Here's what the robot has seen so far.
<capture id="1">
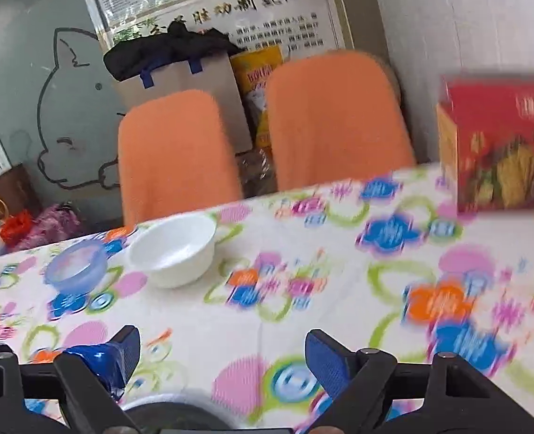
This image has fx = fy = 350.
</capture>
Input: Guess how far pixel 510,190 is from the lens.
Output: 35.8 cm.
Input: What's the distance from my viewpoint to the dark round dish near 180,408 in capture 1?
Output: 21.4 cm.
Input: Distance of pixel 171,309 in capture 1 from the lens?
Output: 37.5 cm.
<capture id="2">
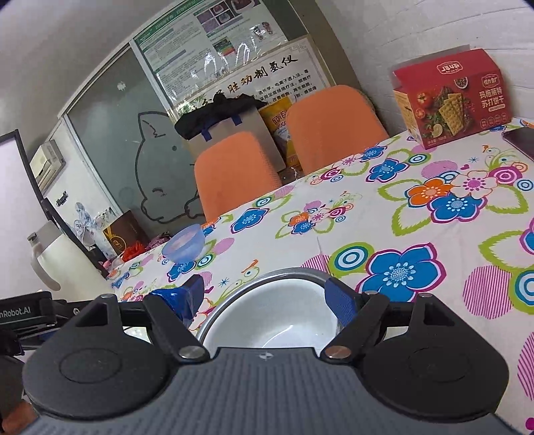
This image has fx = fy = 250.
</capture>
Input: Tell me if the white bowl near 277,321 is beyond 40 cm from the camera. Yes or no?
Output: No.
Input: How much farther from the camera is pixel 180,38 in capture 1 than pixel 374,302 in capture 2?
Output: 105.1 cm.
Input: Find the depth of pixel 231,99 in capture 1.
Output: 118.9 cm.
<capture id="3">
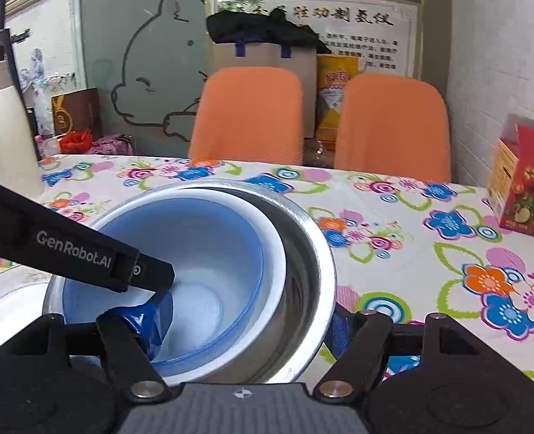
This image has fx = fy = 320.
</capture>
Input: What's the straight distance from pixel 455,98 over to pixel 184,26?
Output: 130.1 cm.
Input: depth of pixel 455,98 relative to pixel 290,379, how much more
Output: 101.8 cm.
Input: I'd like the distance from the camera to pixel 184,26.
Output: 135.5 cm.
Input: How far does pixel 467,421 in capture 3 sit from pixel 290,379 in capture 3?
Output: 6.3 cm.
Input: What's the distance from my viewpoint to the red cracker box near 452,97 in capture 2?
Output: 31.7 cm.
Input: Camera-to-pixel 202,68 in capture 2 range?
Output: 126.1 cm.
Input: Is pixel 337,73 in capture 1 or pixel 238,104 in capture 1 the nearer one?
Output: Pixel 337,73 in capture 1.
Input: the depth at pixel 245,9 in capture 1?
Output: 119.2 cm.
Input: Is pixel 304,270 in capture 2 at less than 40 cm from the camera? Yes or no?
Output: Yes.
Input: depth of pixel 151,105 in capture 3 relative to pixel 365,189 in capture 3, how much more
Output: 109.6 cm.
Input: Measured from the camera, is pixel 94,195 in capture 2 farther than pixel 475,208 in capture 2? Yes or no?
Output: Yes.
